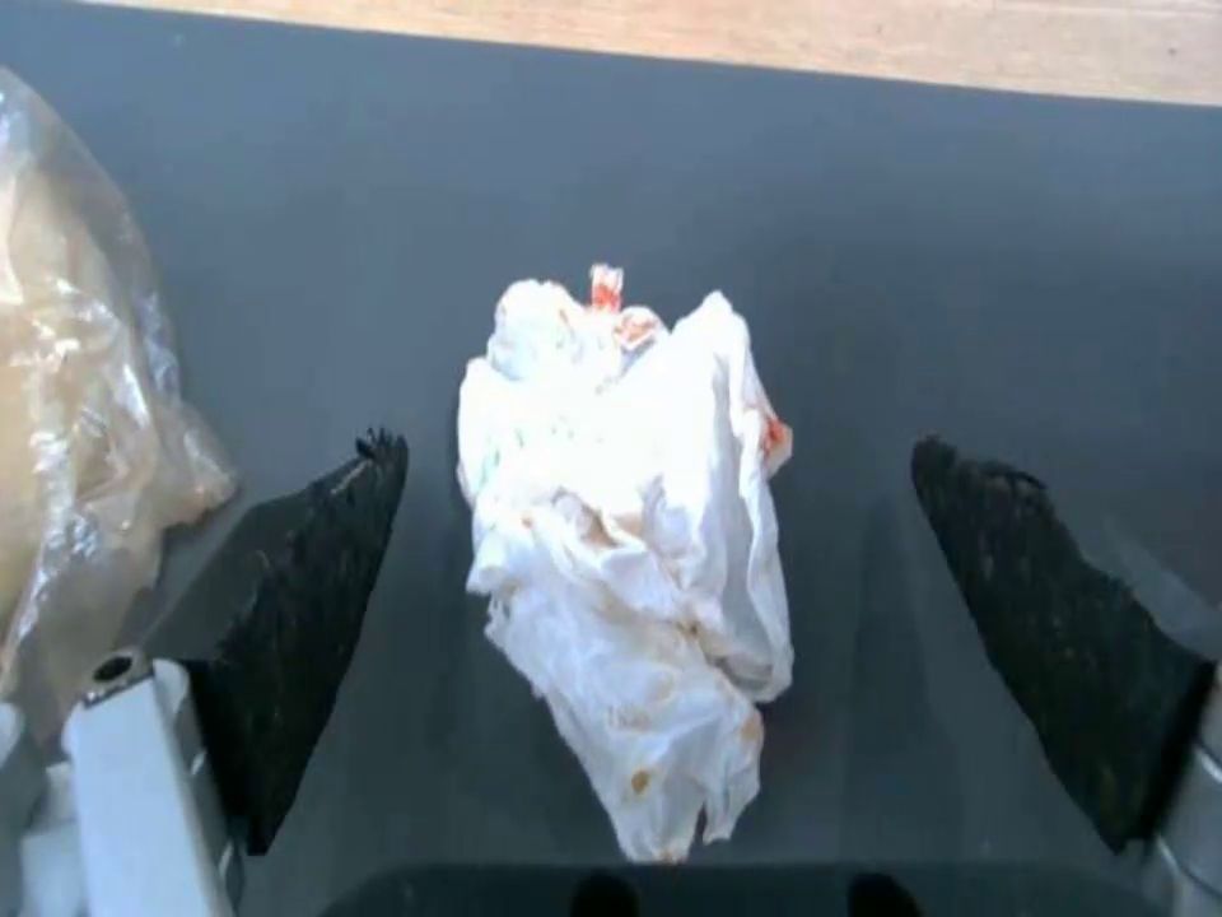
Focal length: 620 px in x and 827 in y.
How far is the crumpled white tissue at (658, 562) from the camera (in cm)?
9.8
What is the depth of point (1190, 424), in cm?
14.4
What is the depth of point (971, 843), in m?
0.104
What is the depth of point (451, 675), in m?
0.106
